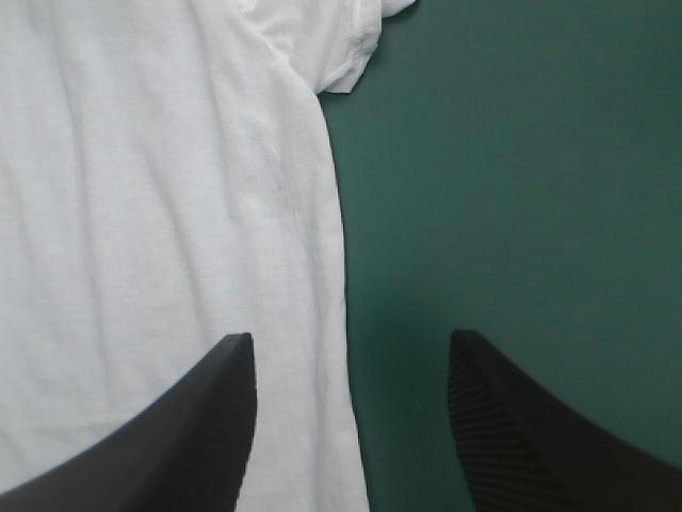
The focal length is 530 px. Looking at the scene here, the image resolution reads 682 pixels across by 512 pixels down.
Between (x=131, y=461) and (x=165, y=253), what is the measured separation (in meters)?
0.253

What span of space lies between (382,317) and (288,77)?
15.2cm

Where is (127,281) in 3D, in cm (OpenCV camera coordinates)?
(-12.5, 2.9, 31.2)

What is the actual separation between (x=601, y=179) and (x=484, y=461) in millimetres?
246

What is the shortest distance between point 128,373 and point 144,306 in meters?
0.038

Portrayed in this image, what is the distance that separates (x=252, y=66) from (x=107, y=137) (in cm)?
10.0

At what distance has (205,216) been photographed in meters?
0.312

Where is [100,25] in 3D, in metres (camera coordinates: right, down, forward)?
(-0.153, -0.132, 0.340)

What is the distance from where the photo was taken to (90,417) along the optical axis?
11.81 inches

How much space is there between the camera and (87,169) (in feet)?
1.069

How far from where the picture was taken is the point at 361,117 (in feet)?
1.041

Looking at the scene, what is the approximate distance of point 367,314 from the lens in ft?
0.981

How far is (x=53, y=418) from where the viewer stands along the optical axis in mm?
303

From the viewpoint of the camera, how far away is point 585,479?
65 mm

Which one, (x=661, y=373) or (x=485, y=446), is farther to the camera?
(x=661, y=373)

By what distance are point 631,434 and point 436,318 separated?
0.115 metres

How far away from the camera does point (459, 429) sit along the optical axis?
0.366 feet

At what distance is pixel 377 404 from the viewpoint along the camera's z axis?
0.291m

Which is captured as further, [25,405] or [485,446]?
[25,405]

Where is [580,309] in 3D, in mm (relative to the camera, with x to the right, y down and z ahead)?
(131, 43, 289)
